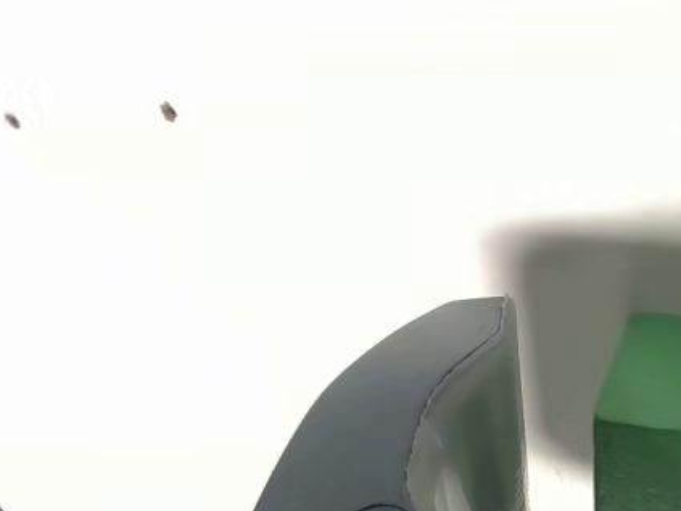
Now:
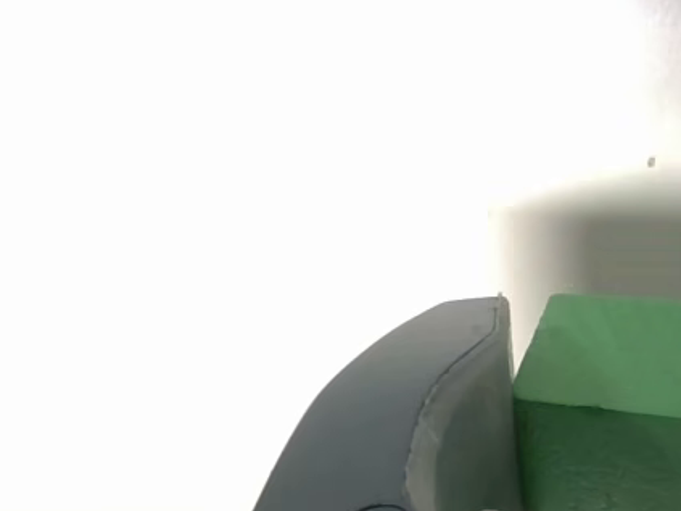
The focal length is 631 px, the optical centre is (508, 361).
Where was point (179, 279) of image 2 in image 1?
[270, 429]
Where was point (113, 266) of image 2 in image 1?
[206, 408]
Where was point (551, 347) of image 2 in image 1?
moved
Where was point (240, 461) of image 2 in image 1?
out of view
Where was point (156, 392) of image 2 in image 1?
[236, 507]
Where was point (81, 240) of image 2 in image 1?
[178, 384]
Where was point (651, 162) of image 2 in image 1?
out of view
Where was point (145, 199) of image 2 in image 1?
[245, 363]
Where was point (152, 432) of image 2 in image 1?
out of view
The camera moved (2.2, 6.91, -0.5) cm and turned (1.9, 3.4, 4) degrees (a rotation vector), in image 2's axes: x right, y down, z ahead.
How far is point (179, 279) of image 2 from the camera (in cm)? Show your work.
Match in image 1: (270, 429)
Lens distortion: small
With the camera's turn undone = (270, 429) rotated by (-1.9, -3.4, -4) degrees = (231, 470)
Parallax in y = 470 - 279 = 191 px
Pixels from centre = 470 - 361 = 109 px
Depth = (focal length * move down - pixels from centre * move ahead) / parallax = (631 * 6.91 - 109 * (-0.5)) / 191 = (4360.21 - (-54.5)) / 191 = 4414.71 / 191 = 23.1 cm
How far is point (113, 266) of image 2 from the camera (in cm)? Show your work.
Match in image 1: (206, 408)
Lens distortion: small
With the camera's turn undone = (206, 408) rotated by (-1.9, -3.4, -4) degrees = (162, 454)
Parallax in y = 454 - 266 = 188 px
Pixels from centre = 454 - 361 = 93 px
Depth = (focal length * move down - pixels from centre * move ahead) / parallax = (631 * 6.91 - 93 * (-0.5)) / 188 = (4360.21 - (-46.5)) / 188 = 4406.71 / 188 = 23.4 cm
